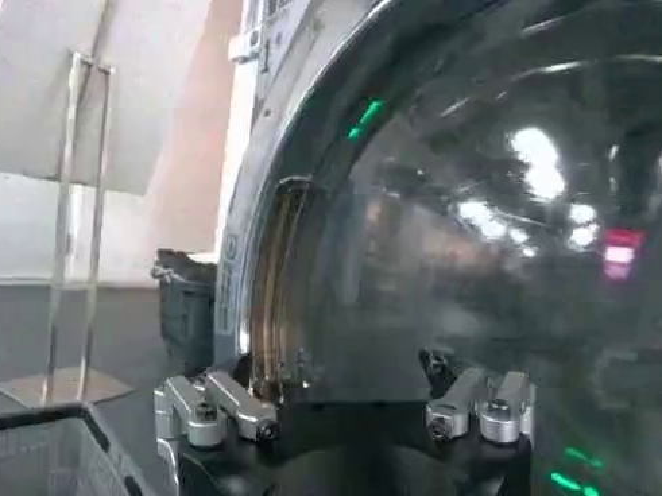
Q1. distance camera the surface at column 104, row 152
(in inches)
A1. Relative to the camera, the surface at column 104, row 152 sits at a depth of 58.0 inches.

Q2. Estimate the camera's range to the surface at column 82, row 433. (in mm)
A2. The depth of the surface at column 82, row 433 is 808 millimetres.

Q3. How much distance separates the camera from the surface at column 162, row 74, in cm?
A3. The camera is separated from the surface at column 162, row 74 by 158.7 centimetres.

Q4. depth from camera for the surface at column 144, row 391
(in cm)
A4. The depth of the surface at column 144, row 391 is 150.2 centimetres.

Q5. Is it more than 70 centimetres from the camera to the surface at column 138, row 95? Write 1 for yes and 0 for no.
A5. 1

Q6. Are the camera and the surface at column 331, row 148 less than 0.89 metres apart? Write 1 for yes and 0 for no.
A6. 1

